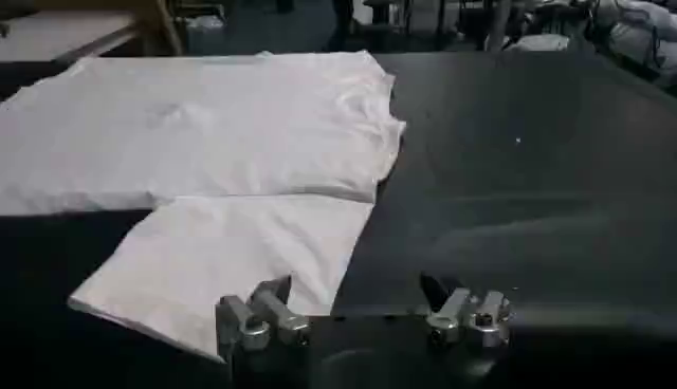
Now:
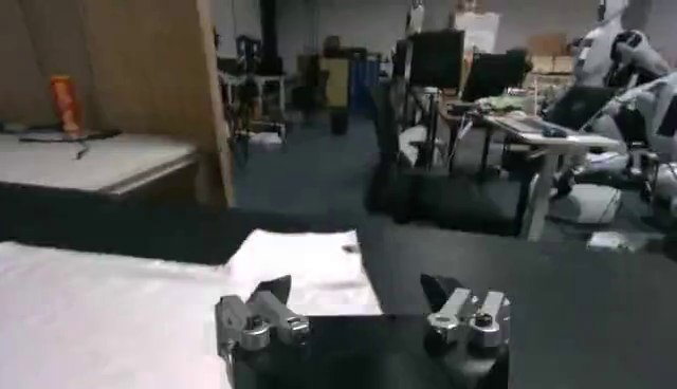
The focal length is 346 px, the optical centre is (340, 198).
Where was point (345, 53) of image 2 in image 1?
out of view
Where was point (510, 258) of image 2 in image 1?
[462, 63]
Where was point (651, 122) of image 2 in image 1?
out of view
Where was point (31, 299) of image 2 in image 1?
[41, 134]
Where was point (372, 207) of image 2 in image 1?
hidden
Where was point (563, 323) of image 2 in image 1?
[502, 95]
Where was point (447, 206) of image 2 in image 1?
hidden
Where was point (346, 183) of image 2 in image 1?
hidden
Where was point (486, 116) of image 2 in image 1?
out of view
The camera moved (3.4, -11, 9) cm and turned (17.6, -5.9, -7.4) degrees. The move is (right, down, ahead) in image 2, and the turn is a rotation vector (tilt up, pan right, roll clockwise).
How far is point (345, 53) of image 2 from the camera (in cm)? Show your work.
Same point in image 1: out of view, so can't triangulate
Depth ≈ 715.0 cm
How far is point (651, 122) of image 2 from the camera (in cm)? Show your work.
Same point in image 1: out of view, so can't triangulate
Depth ≈ 146.5 cm
